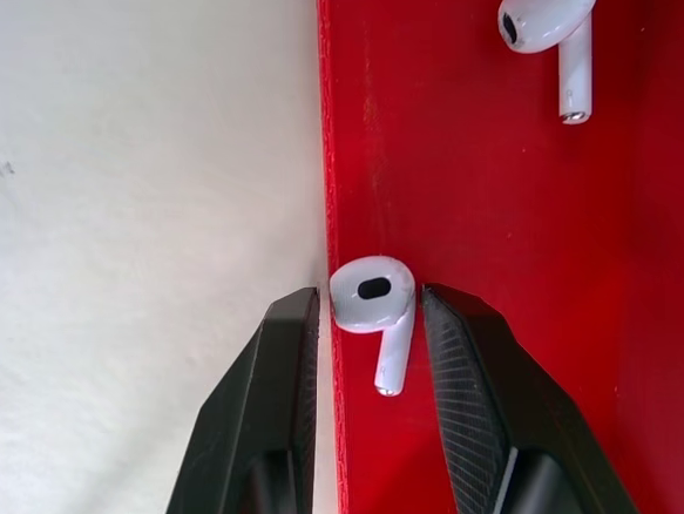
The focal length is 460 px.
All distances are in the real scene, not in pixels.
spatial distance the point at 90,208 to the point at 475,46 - 8.7 centimetres.
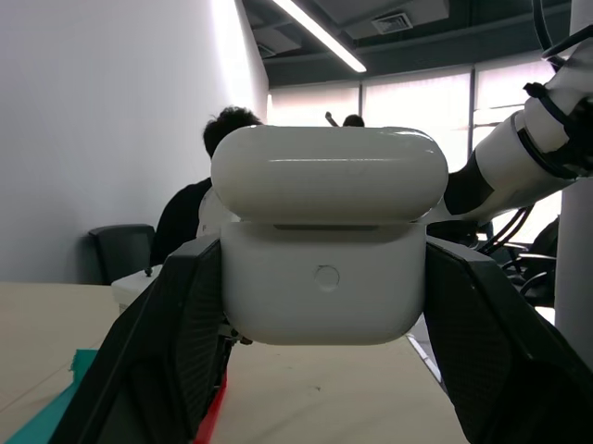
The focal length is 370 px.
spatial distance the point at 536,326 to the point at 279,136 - 6.0 centimetres.
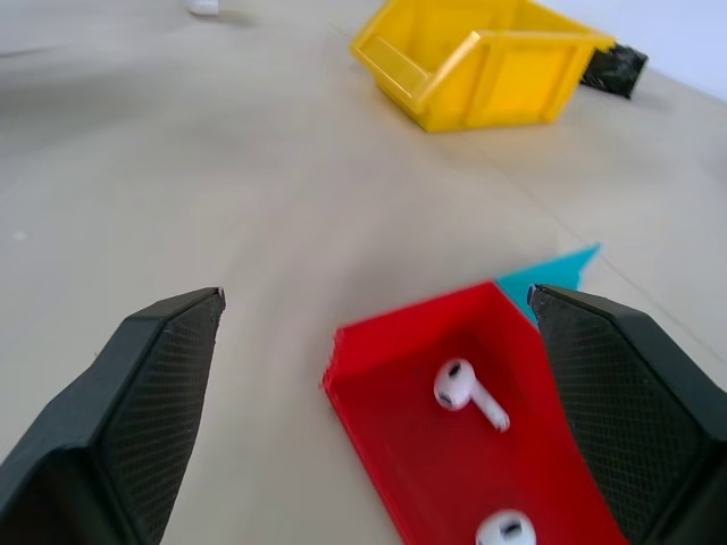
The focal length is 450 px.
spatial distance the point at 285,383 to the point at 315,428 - 2.3 centimetres.
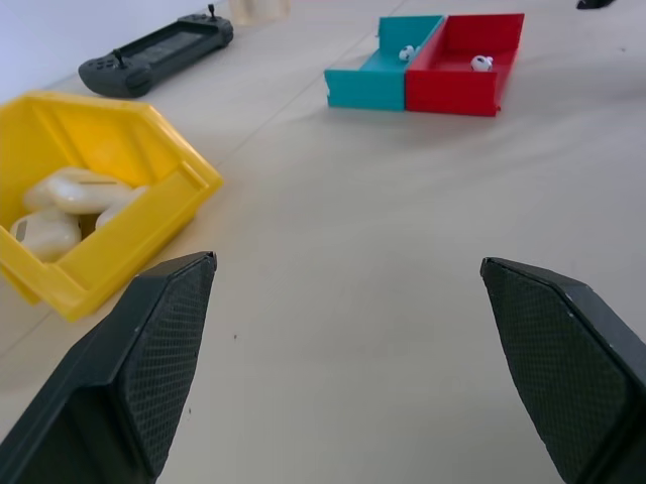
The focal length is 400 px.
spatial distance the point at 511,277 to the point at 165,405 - 7.6 centimetres.
